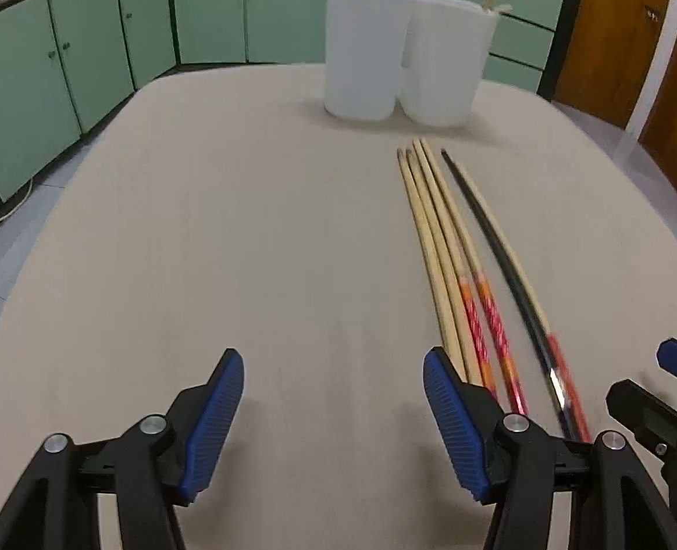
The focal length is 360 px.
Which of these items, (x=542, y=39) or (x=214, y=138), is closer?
(x=214, y=138)

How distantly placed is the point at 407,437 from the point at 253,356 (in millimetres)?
77

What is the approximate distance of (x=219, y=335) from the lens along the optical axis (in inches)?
6.37

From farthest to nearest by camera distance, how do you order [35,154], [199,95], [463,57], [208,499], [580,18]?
1. [580,18]
2. [35,154]
3. [199,95]
4. [463,57]
5. [208,499]

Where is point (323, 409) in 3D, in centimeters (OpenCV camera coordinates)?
(-0.6, 5.7, 14.4)

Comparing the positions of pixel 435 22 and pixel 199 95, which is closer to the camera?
pixel 435 22

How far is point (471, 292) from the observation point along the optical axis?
7.18 inches

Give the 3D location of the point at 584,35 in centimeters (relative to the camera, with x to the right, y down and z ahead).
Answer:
(157.9, -149.3, 145.9)

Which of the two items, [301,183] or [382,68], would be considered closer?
[301,183]

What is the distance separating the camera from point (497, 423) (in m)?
0.077

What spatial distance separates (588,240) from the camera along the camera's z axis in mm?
225

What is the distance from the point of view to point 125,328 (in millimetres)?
158

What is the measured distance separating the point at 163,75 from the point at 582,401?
2220mm

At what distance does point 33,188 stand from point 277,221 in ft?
4.746

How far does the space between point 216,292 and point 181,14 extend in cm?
210.3

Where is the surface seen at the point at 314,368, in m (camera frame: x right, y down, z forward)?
(-0.010, 0.042, 0.155)

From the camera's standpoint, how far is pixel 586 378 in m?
0.154

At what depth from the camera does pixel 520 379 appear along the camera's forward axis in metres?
0.155

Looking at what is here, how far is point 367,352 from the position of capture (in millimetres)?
162

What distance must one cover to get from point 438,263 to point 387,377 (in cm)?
7.4

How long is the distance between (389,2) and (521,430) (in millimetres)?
283

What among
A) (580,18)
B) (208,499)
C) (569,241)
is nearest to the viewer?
(208,499)

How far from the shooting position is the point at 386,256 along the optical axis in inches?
7.87
